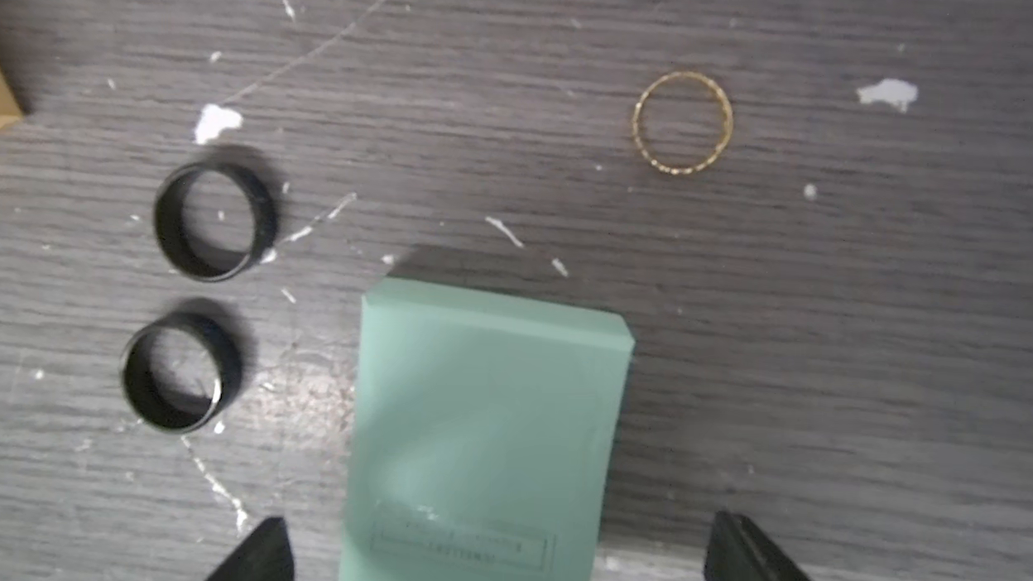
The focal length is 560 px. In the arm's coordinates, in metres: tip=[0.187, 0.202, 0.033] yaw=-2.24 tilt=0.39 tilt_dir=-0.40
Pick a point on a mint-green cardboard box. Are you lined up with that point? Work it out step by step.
Mint-green cardboard box: pixel (489, 386)
Going straight down, the gripper lands at: (522, 530)
Error right in the image ≈ -0.007 m
Error up in the image ≈ 0.023 m
Image right, in the arm's axes = (cos(yaw), sin(yaw)) = (cos(-2.24), sin(-2.24)) = (-0.620, -0.784)
Image up, in the arm's axes = (-sin(yaw), cos(yaw)) = (0.784, -0.620)
Move = error right * image right + error up * image up = -0.007 * (-0.620, -0.784) + 0.023 * (0.784, -0.620) = (0.022, -0.009) m
Target = tip + move = (0.187, 0.202) + (0.022, -0.009) = (0.209, 0.193) m
Length of the move = sqrt(0.022^2 + (-0.009)^2) = 0.024 m
Lined up (within 0.02 m)? 0.024 >= 0.02, so no
